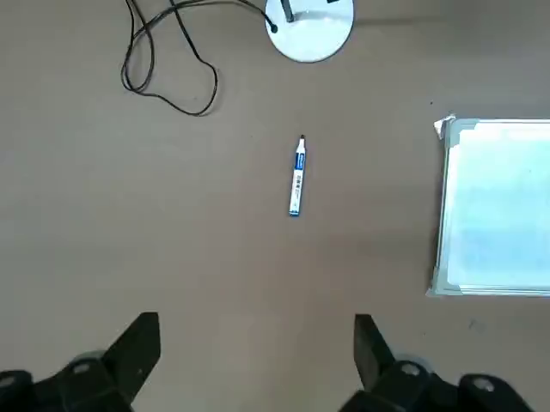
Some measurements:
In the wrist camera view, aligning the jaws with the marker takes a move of 4.2 cm to the right and 9.9 cm up.
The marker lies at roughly 55.4 cm from the camera.
